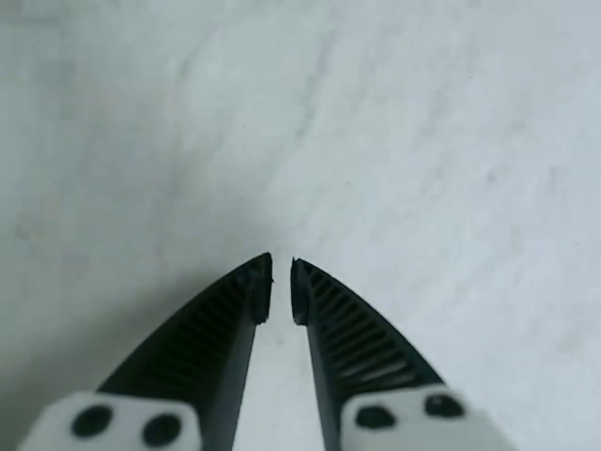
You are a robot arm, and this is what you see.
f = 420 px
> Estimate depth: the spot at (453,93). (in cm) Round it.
17 cm
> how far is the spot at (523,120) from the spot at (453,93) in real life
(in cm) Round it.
3 cm
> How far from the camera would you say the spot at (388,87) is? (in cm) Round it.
16 cm
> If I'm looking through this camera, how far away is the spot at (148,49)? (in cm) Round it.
15 cm
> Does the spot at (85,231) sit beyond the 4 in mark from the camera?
yes
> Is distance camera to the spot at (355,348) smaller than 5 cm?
no
